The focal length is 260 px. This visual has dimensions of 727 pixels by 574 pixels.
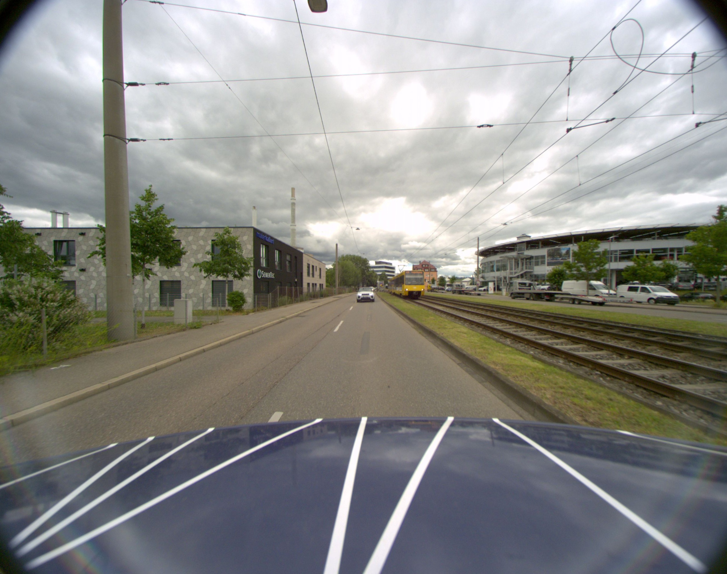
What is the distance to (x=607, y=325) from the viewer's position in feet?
30.7

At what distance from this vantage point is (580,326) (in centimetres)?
872

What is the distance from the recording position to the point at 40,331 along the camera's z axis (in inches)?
202

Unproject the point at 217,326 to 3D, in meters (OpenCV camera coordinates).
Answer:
(-6.29, 1.55, 10.88)

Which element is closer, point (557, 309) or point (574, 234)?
point (557, 309)

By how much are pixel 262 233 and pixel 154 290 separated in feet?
37.0

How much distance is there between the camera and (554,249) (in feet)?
185

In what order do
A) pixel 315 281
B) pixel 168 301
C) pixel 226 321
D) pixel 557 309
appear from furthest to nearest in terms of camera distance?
pixel 315 281, pixel 168 301, pixel 557 309, pixel 226 321

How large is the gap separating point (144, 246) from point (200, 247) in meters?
16.1

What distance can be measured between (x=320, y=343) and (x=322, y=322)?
4.82m

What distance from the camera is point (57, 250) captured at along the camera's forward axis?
2435 cm

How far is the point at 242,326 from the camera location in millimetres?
10899

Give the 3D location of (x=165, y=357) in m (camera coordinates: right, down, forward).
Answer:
(-4.79, 1.62, 6.15)

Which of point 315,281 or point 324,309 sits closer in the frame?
point 324,309

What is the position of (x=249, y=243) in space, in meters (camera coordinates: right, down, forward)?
(-10.79, -4.29, 23.80)

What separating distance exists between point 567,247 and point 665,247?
16.9 meters

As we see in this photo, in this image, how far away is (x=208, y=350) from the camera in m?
6.83

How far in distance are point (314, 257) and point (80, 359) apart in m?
44.6

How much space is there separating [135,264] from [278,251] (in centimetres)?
2246

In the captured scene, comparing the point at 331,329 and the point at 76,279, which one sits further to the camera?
the point at 76,279

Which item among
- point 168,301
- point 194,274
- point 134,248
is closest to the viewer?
point 134,248

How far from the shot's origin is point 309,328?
35.5 ft

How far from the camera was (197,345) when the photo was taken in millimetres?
7374
